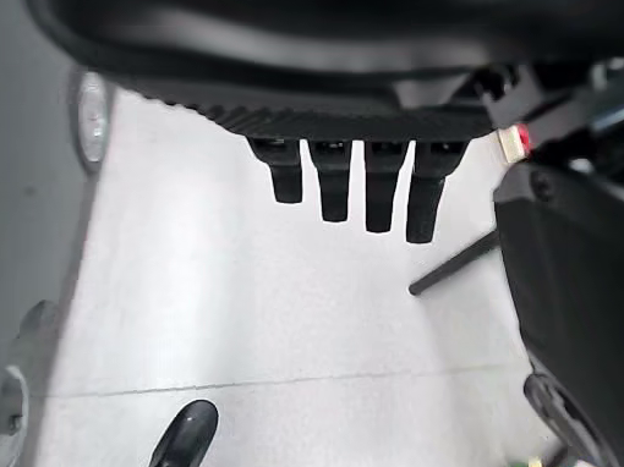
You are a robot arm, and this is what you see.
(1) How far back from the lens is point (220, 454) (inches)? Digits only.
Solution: 21.5
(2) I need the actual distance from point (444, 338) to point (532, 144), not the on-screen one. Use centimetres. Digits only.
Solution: 71.5
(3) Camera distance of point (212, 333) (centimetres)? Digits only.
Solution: 60.3
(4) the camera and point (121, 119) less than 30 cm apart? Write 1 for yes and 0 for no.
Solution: 0
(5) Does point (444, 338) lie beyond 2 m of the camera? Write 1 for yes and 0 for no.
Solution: 0
